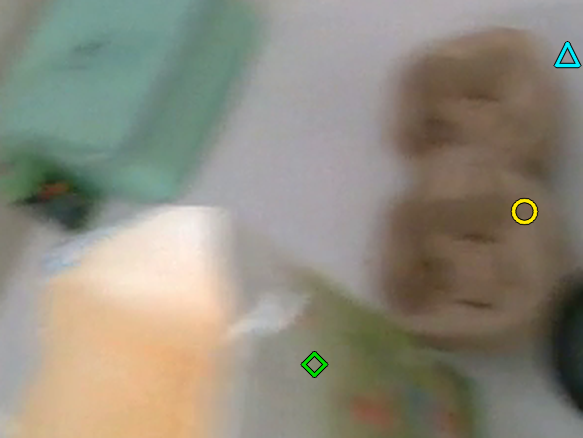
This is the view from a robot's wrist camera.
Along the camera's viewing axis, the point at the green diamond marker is 0.32 metres out.
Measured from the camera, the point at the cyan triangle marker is 0.57 metres away.
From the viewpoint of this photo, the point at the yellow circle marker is 0.45 metres away.
